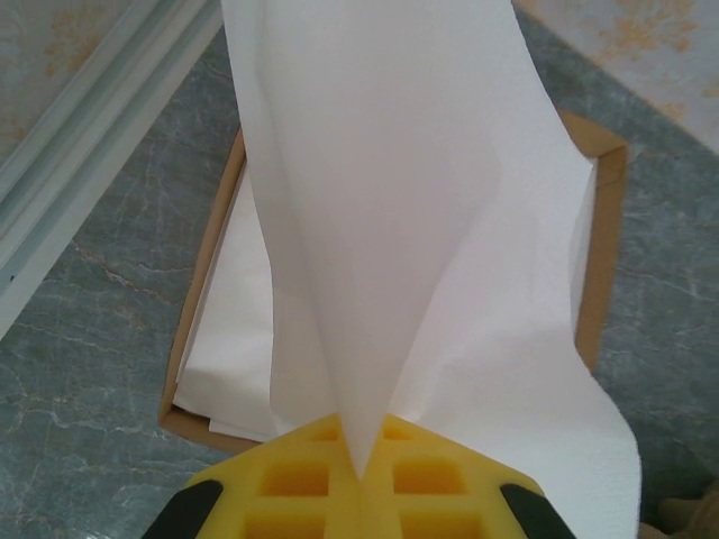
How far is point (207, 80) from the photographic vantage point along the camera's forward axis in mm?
267

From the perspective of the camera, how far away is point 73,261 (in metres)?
0.246

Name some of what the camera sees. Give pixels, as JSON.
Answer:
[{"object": "white napkin", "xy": [393, 225]}]

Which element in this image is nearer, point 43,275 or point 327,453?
point 327,453

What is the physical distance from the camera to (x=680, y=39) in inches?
11.27

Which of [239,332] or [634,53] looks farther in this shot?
[634,53]

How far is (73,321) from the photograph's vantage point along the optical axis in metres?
0.244

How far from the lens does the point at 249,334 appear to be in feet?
0.749

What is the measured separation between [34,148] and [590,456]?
33.4 cm

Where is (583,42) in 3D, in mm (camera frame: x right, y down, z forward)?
(167, -167, 319)

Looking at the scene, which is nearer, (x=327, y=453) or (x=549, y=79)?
(x=327, y=453)

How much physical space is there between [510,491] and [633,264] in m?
0.311

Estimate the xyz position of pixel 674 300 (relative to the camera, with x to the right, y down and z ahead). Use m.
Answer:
(0.233, 0.022, 0.318)

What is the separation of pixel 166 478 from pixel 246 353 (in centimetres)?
9.3

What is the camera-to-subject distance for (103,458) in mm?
242

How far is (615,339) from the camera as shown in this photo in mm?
307

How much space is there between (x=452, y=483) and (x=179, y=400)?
0.576 feet

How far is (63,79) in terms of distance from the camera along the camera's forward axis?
283 mm
